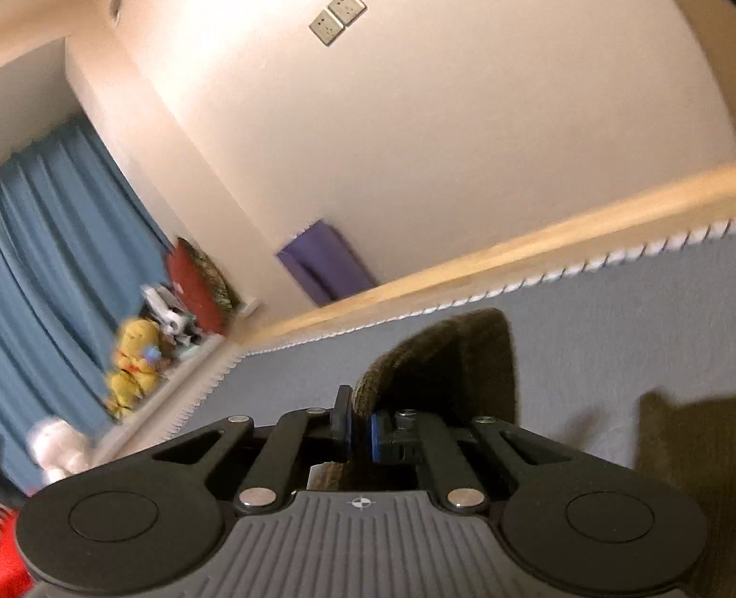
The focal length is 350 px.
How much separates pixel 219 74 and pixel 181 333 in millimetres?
1060

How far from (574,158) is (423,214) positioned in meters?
0.48

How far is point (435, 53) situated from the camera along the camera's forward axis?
71.5 centimetres

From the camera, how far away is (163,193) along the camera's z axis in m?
1.26

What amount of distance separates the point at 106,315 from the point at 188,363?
0.83m

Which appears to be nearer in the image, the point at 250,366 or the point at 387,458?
the point at 387,458

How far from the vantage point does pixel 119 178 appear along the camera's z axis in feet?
5.62

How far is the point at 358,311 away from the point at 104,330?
1539mm

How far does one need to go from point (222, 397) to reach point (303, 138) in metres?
0.89

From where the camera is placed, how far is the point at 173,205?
1283 millimetres

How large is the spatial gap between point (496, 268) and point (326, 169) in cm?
78.6

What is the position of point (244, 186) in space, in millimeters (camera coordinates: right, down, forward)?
(-512, -472, 1364)

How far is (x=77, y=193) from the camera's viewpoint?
59.77 inches

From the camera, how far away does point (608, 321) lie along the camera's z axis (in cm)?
29.1

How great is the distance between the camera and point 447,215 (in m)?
0.99

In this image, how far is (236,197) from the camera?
142.5cm

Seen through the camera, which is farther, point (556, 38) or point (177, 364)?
point (177, 364)

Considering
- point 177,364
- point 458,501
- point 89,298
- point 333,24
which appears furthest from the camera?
point 89,298

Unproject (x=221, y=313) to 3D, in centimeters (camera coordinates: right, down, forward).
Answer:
(-56.6, 5.2, 129.0)

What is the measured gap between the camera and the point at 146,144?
1258 mm

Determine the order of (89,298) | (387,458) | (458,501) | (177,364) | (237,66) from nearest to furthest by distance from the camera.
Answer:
(458,501) → (387,458) → (237,66) → (177,364) → (89,298)

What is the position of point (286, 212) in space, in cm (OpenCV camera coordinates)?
(-31.4, -34.0, 132.9)

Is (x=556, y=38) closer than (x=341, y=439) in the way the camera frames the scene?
No
